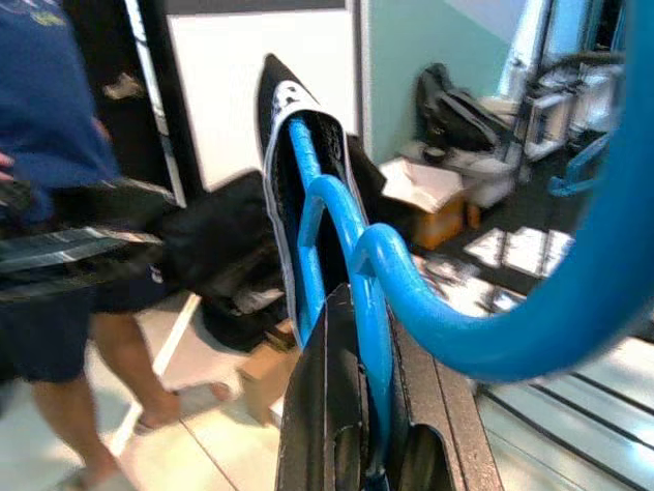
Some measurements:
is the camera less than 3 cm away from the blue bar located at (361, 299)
No.
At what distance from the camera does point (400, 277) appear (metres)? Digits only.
0.061
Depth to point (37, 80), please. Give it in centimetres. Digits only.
61.5
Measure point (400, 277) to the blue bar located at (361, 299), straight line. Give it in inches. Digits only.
0.6
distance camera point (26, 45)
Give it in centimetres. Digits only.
60.3
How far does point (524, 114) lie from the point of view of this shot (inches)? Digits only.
30.7
